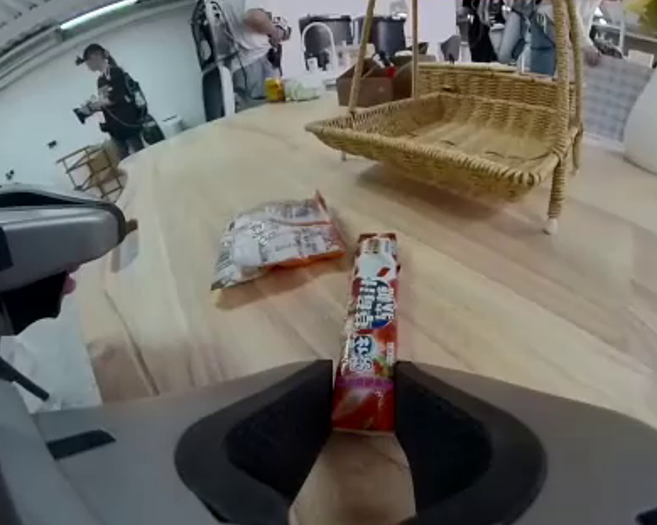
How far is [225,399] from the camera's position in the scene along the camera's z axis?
7.6 cm

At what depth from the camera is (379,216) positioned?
202mm

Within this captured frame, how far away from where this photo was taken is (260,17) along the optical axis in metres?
1.10

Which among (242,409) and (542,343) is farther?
(542,343)

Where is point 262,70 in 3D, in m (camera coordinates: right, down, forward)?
(-0.435, -1.143, 1.301)

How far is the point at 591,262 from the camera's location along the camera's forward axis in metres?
0.12

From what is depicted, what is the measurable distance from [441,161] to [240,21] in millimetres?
1727

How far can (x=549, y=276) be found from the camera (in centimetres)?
12.5

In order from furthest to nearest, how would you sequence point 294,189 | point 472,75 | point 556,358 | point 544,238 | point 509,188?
point 472,75 → point 294,189 → point 544,238 → point 509,188 → point 556,358

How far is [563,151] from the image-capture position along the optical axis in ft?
0.38

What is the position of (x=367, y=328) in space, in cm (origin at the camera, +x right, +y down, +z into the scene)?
(1.8, 3.1, 11.9)

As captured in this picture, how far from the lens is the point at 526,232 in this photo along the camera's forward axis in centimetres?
15.5

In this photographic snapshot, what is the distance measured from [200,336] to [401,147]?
176 millimetres

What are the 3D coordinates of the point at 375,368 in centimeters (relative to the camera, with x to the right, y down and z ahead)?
(2.0, 4.7, 10.9)

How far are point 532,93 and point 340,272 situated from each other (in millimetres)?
382

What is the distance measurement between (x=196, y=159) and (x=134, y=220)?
201mm

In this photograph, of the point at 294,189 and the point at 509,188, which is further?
the point at 294,189

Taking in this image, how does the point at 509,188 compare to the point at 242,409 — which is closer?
the point at 242,409

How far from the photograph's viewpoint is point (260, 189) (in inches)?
11.03

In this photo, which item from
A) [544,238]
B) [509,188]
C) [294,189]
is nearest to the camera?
[509,188]

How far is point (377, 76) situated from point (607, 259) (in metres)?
0.59

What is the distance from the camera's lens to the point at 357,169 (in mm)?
277

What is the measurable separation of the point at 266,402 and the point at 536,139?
36.1 centimetres
